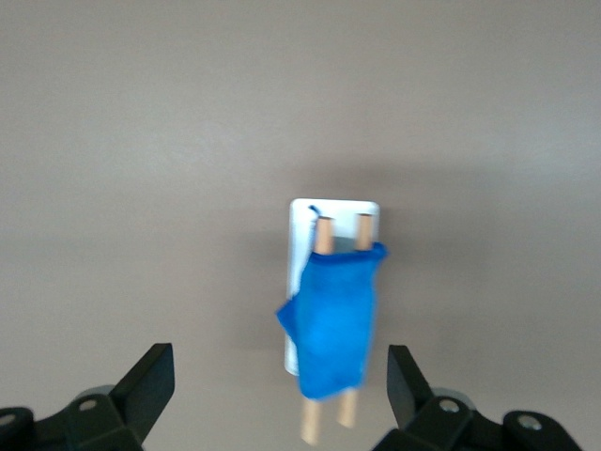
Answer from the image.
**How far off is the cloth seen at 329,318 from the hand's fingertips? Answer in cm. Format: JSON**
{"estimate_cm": 20}

